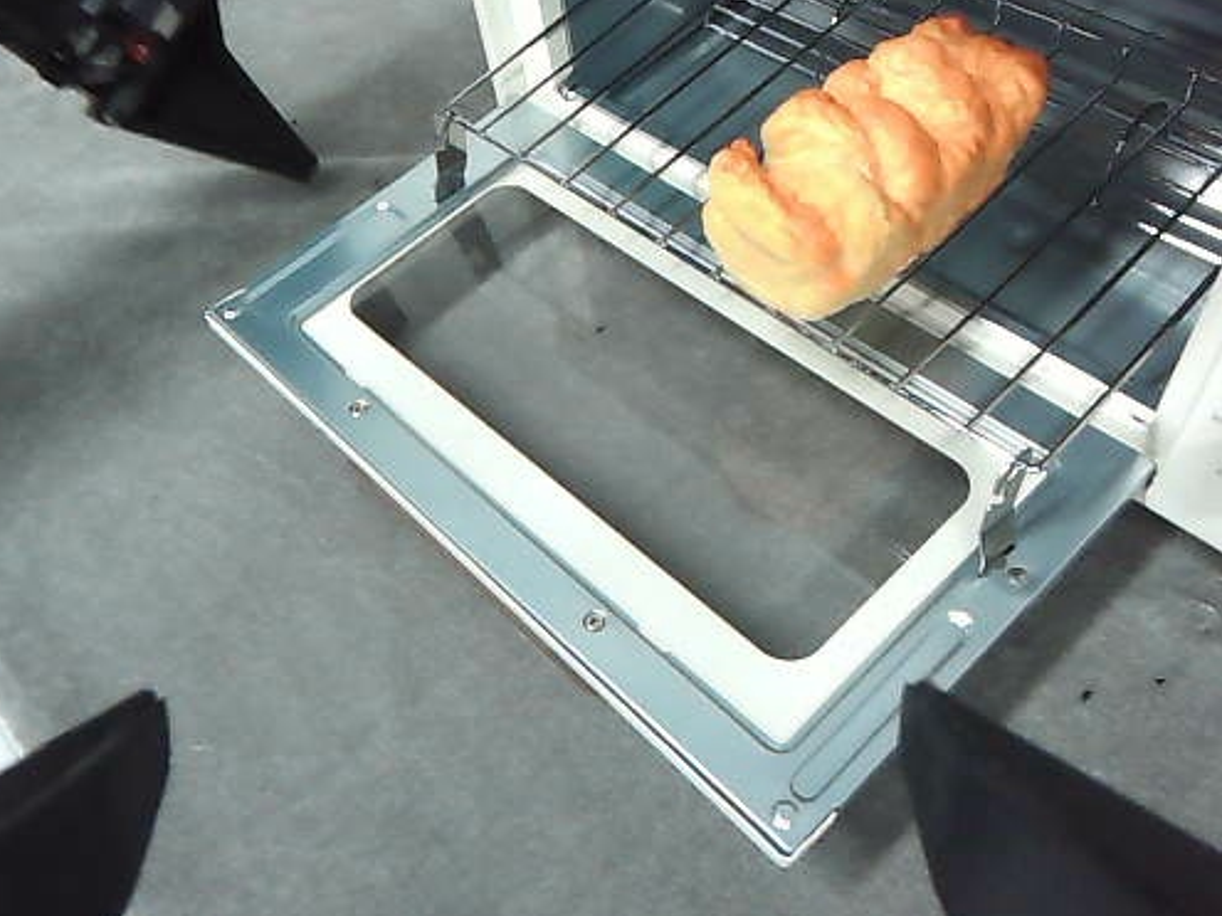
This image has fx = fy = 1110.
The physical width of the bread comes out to 5.7 centimetres.
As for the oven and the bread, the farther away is the oven.
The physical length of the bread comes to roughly 10.3 centimetres.
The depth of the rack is 49.8 centimetres.
